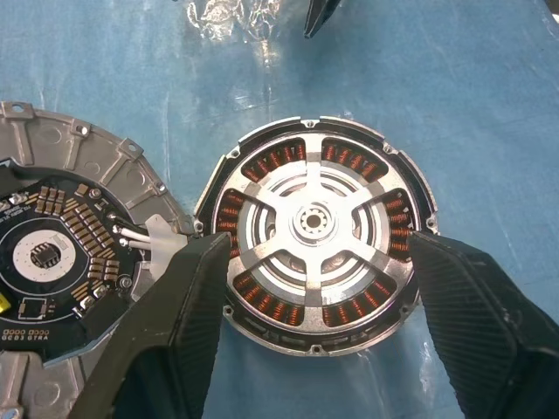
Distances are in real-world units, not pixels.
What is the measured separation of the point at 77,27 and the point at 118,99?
0.064 metres

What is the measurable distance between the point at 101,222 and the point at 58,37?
0.534 feet

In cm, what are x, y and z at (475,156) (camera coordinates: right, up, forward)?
(9.7, 2.8, 16.9)

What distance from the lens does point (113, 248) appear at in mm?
115

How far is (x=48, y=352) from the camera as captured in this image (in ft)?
0.316

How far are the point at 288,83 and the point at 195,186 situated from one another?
76 millimetres

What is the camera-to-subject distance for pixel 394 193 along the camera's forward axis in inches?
5.36

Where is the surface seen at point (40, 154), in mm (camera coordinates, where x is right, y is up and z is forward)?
(-74, 18, 105)

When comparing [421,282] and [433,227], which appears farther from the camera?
[433,227]

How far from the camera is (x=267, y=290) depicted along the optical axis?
0.417ft

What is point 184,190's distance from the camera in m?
0.172

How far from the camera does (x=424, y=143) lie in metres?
0.173

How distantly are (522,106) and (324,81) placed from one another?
0.104 meters

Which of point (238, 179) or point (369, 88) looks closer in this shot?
point (238, 179)

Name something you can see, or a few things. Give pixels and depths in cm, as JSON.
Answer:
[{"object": "spoked rotor", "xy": [313, 220], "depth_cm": 13.2}, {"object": "dark circuit board", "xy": [48, 262], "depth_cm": 10.3}]

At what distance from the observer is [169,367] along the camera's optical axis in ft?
0.197

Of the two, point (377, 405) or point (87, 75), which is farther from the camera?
point (87, 75)

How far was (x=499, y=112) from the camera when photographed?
176 mm
